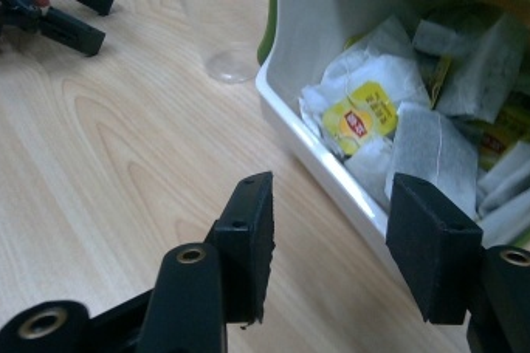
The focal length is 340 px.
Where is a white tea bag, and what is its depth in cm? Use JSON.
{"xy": [434, 155], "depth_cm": 14.9}
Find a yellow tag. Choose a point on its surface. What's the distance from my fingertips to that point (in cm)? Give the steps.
Where the fingertips would meet: at (325, 205), depth ~ 11.2 cm
Yellow tag: at (360, 119), depth ~ 16.0 cm
Forward = object depth - fingertip depth = 16.0 - 11.2 = 4.8 cm
Right of the fingertips ~ 2.1 cm
Down from the fingertips ~ -3.8 cm
Total distance = sqrt(forward**2 + right**2 + down**2) = sqrt(4.8**2 + 2.1**2 + (-3.8)**2) = 6.5 cm
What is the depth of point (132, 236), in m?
0.19
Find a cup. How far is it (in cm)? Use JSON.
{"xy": [227, 20], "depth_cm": 22.2}
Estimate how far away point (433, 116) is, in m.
0.16
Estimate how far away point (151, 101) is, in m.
0.25
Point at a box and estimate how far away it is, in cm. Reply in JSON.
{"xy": [318, 23], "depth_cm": 16.7}
